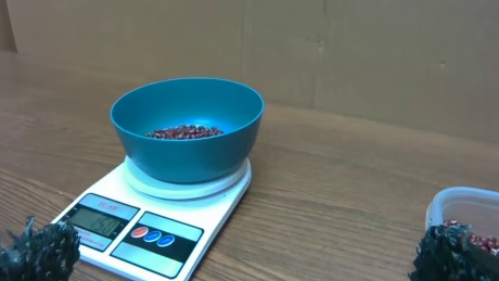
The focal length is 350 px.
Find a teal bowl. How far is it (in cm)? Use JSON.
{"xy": [202, 101], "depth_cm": 47.3}
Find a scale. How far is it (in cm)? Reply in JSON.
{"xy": [149, 220], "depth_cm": 34.3}
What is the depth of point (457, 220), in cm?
31.2
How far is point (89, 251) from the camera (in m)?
0.31
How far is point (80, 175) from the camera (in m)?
0.44
